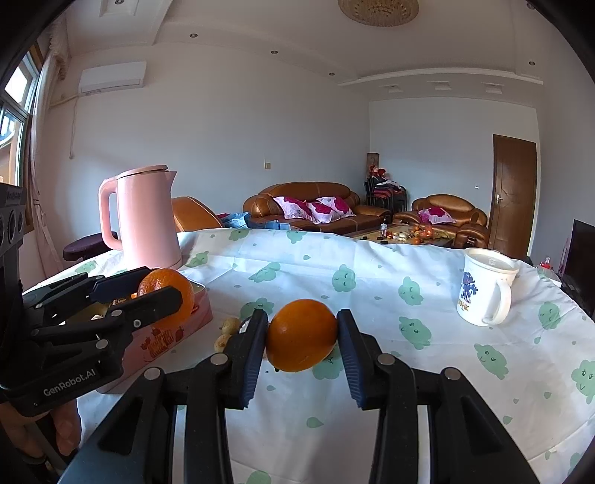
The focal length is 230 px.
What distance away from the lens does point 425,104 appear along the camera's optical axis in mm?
3146

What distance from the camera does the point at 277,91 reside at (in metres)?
2.65

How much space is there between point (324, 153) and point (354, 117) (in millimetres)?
1253

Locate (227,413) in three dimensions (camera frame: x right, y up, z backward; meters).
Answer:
(-0.063, -0.135, -0.156)

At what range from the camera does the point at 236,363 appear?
77 millimetres

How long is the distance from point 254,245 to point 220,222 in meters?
0.99

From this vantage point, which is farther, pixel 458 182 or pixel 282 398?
pixel 458 182

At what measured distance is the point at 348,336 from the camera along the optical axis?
96 millimetres

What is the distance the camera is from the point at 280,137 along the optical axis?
2.92m

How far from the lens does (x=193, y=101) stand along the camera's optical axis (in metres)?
2.00

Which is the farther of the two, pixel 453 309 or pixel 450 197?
pixel 450 197

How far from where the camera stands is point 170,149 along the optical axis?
2.02 meters

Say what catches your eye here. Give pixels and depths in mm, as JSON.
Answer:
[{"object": "desk", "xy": [446, 338], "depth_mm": 239}]

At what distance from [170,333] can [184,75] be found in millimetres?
2952

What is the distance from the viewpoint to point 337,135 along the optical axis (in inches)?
142.79

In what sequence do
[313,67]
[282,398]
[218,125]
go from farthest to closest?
[313,67], [218,125], [282,398]

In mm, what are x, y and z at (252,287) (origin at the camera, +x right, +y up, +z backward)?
(-82, -53, -385)

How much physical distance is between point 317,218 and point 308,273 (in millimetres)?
2336
